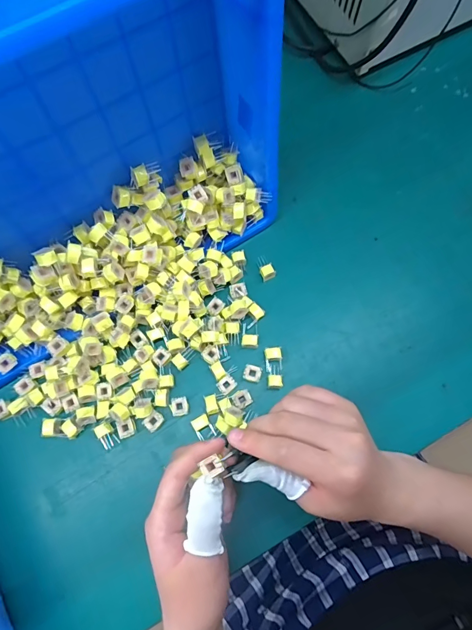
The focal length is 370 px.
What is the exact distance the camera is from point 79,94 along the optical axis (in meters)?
0.251

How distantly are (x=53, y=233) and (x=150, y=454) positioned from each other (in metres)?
0.215

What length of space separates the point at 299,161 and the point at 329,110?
8.6 centimetres

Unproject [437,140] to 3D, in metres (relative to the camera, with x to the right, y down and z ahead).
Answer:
(0.239, -0.207, 0.440)

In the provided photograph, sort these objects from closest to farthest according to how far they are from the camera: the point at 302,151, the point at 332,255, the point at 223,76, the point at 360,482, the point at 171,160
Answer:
the point at 360,482, the point at 223,76, the point at 171,160, the point at 332,255, the point at 302,151

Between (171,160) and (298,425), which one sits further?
(171,160)

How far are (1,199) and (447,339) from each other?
41.7cm

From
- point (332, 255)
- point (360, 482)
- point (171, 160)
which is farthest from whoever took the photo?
point (332, 255)

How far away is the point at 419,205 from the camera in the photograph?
42.2cm

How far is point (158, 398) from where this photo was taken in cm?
34.0

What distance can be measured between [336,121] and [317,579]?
0.532 m

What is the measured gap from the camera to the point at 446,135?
1.462ft

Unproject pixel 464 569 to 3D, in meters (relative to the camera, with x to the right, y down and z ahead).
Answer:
(0.226, 0.253, 0.368)

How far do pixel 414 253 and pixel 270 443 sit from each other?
272 mm

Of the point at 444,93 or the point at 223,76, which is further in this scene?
the point at 444,93

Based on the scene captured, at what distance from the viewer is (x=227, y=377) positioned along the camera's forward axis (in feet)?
1.142

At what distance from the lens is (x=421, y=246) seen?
0.403m

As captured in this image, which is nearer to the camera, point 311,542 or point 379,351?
point 379,351

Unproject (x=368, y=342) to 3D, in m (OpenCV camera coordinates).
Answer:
(0.131, 0.027, 0.368)

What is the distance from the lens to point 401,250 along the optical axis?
16.03 inches

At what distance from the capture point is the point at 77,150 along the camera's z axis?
28.1 centimetres

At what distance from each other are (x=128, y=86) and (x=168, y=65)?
34 millimetres

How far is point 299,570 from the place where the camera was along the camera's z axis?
41.4 centimetres
